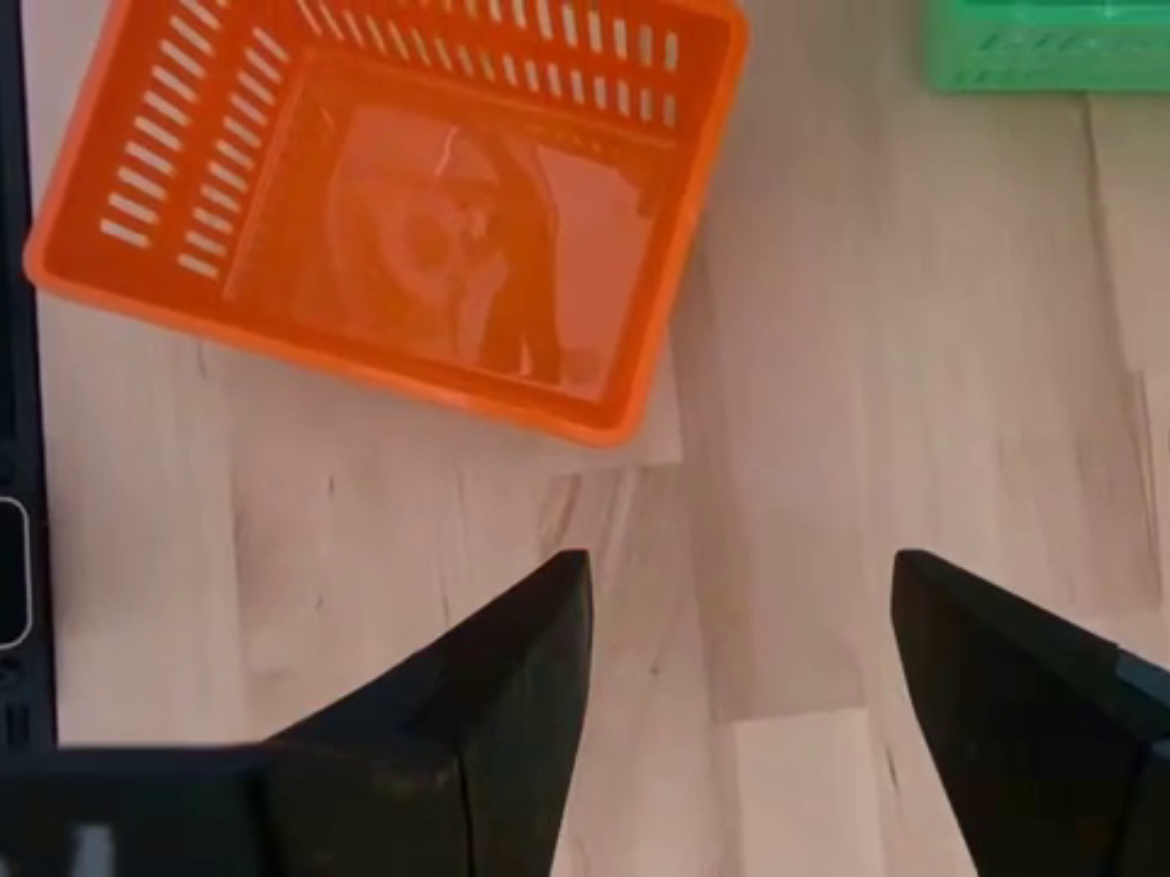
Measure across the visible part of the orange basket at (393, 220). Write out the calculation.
True size ≈ 14.8 cm
Edge pixels: (90, 64), (694, 231)
Size in pixels = sqrt((694 - 90)^2 + (231 - 64)^2) = 627 px
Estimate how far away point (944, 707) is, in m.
0.091
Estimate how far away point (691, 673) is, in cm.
23.1
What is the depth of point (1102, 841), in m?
0.064
